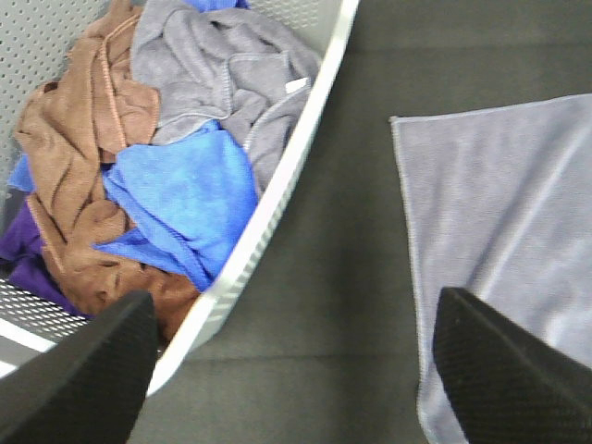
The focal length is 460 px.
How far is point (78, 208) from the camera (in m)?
0.407
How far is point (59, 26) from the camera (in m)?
0.422
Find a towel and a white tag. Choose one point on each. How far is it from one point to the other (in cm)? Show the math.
Towel: at (188, 194), depth ≈ 40.1 cm
White tag: at (294, 85), depth ≈ 43.5 cm
Offset in the image plane ≈ 14.0 cm
Depth offset = 43.5 - 40.1 = 3.4 cm
Total distance = √(offset in the image plane² + depth offset²) = √(14.0² + 3.4²) = 14.4 cm
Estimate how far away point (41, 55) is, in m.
0.416
